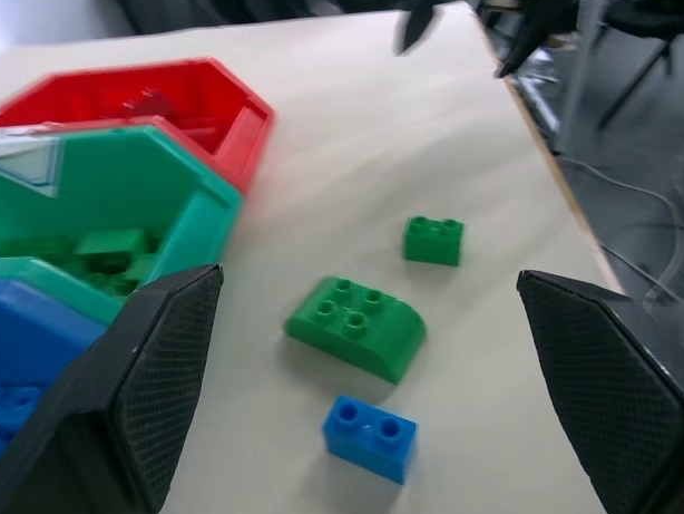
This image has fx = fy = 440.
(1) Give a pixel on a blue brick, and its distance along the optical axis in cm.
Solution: (370, 435), 15.5 centimeters
